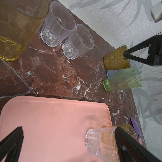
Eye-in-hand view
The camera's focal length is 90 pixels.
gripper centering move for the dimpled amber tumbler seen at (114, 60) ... Right: 15.5 cm, up: 0.7 cm.
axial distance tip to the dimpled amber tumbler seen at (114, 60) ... 24.0 cm.
